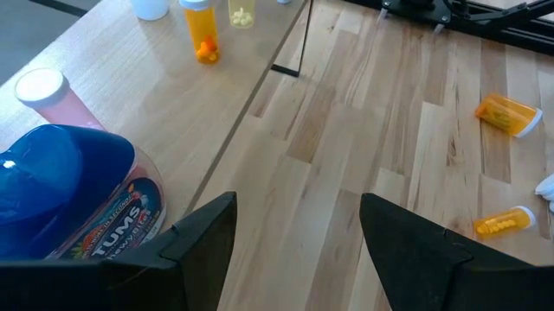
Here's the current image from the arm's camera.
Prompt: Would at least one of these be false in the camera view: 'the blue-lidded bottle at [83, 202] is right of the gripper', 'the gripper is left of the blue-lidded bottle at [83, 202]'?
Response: yes

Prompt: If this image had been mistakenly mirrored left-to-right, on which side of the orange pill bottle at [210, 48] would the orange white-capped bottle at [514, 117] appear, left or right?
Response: left

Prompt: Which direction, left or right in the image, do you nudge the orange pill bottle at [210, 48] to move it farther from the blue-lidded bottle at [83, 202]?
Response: right

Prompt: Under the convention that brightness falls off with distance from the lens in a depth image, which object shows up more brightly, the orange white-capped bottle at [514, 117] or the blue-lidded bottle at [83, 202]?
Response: the blue-lidded bottle

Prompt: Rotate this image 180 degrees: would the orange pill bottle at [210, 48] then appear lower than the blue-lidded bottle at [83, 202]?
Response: yes

